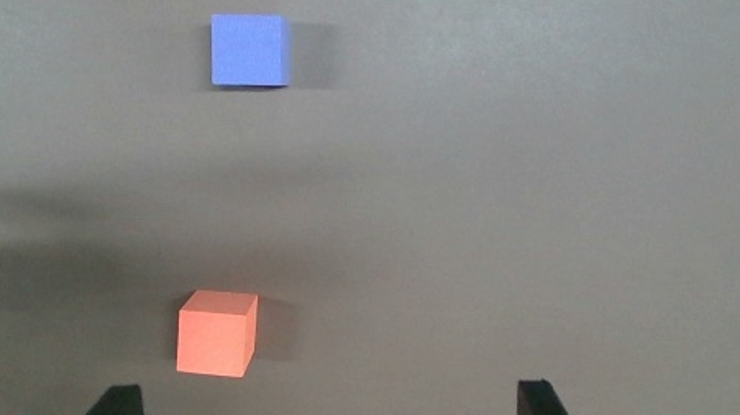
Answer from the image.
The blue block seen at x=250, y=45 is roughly 0.07 m across.
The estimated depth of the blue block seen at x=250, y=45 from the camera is 0.54 m.
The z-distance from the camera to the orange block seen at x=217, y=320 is 0.57 m.
